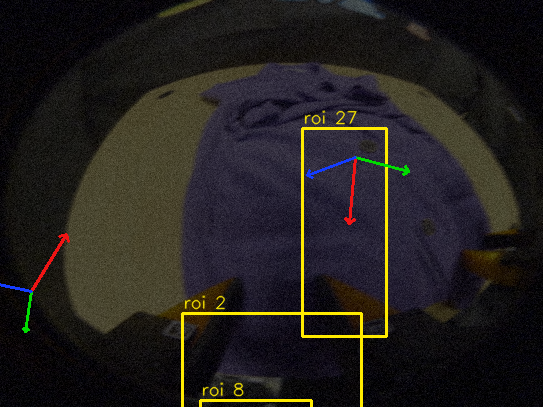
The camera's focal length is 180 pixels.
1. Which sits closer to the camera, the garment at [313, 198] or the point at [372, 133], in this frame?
The garment at [313, 198] is nearer the lens.
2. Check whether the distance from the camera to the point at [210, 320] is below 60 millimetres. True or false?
False.
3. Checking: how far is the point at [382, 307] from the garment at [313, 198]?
Just about 119 millimetres.
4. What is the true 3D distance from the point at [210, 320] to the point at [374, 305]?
I get 99 millimetres.
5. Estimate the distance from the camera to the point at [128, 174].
Its depth is about 218 millimetres.
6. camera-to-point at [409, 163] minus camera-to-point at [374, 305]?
95 millimetres farther.
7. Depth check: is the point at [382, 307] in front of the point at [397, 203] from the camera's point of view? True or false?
True.
